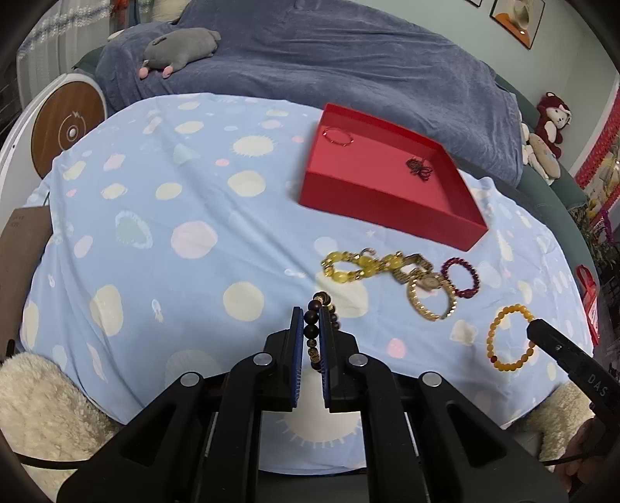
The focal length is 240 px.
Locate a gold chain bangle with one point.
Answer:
(430, 310)

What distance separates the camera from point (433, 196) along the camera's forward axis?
1.117ft

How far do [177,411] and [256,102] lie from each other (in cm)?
53.1

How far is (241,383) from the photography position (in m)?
0.061

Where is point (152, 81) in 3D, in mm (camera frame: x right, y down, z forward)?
(-668, -721, 644)

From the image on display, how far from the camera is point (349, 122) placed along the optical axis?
1.270 feet

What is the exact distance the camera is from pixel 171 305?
0.547 feet

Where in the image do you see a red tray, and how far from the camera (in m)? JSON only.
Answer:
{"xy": [388, 201], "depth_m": 0.237}

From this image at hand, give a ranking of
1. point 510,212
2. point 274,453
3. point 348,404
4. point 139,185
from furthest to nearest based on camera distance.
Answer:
point 510,212 > point 139,185 > point 274,453 > point 348,404

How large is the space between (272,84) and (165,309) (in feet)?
2.908

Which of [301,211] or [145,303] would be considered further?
[301,211]

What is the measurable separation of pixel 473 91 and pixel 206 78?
1458 millimetres

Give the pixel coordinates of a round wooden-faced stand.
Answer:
[68,132]

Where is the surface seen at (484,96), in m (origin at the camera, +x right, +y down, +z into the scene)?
(1.066, -0.951, 0.927)

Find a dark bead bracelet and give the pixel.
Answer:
[312, 329]

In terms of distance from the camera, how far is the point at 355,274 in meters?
0.218

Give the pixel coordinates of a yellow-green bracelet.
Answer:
[349,267]

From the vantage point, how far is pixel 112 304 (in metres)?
0.150

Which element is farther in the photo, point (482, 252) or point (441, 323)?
point (482, 252)

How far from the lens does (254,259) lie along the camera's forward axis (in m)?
0.209

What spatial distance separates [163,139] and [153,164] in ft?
0.230

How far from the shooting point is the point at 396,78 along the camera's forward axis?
0.930 meters

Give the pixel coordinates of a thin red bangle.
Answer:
[338, 136]
